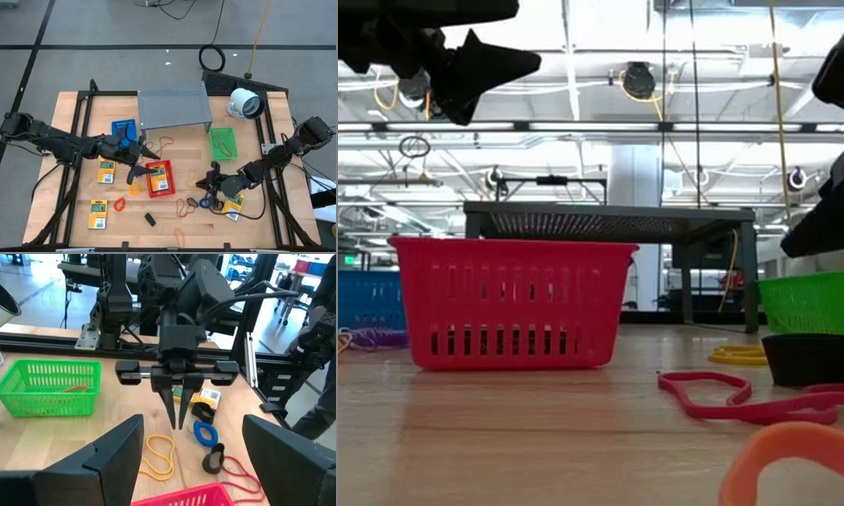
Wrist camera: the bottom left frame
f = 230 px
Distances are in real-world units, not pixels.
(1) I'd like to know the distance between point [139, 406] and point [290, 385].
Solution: 53.0 cm.
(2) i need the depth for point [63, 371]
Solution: 44.9 cm.
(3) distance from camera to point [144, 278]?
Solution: 37.4 cm.
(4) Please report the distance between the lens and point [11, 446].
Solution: 32.6 cm.
